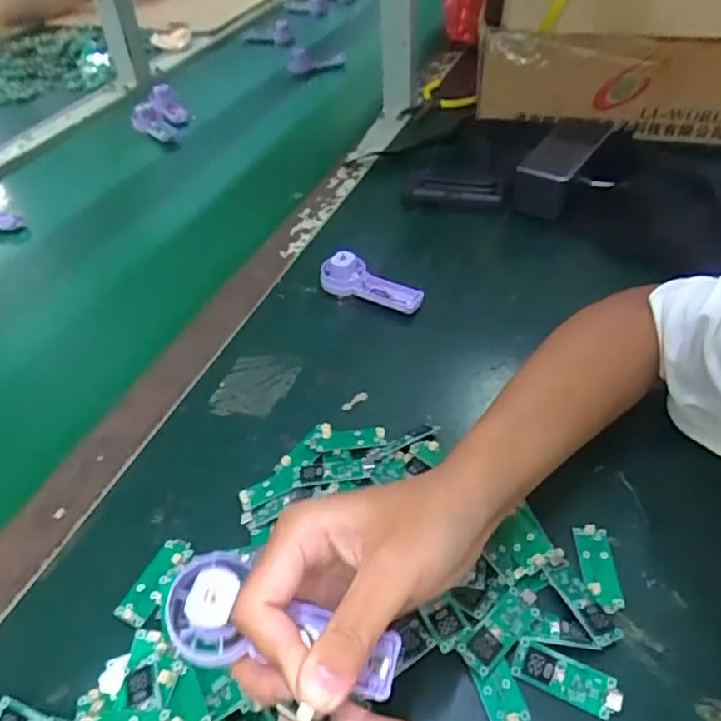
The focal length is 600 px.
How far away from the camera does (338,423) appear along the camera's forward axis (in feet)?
1.389

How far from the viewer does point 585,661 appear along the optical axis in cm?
30.6

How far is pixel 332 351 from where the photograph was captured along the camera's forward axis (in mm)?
480

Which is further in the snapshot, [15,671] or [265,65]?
[265,65]

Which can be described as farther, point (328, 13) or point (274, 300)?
point (328, 13)

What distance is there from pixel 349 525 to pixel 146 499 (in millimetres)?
195

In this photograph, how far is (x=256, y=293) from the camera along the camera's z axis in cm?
54.3

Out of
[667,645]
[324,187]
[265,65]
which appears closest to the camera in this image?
[667,645]

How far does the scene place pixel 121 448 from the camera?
0.414 metres

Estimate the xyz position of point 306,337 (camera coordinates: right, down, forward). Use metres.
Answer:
(-0.044, -0.019, 0.493)

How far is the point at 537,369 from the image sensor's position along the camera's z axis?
0.348 meters

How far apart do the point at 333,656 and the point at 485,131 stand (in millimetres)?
631

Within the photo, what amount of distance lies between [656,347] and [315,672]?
0.891 ft

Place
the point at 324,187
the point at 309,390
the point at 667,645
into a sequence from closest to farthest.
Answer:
1. the point at 667,645
2. the point at 309,390
3. the point at 324,187

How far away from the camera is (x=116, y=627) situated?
32.9 cm

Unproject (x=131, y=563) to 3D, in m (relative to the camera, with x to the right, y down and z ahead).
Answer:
(-0.137, 0.121, 0.355)

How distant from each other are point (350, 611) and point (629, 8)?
0.686m

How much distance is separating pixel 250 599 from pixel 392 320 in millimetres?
310

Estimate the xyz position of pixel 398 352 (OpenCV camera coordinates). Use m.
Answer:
(0.030, -0.006, 0.475)

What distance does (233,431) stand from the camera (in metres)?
0.424

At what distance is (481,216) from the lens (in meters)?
0.600

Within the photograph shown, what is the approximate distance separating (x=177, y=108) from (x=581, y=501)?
0.740 metres

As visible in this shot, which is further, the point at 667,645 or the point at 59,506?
the point at 59,506
